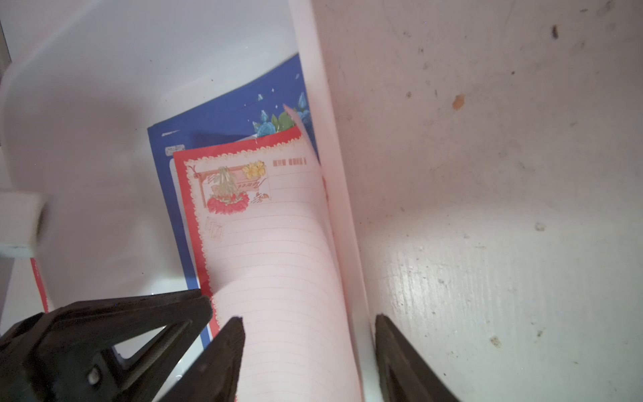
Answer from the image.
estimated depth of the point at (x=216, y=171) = 6 inches
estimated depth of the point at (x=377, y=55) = 5 inches
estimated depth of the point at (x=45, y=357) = 4 inches
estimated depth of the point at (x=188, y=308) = 6 inches
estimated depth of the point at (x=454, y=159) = 5 inches
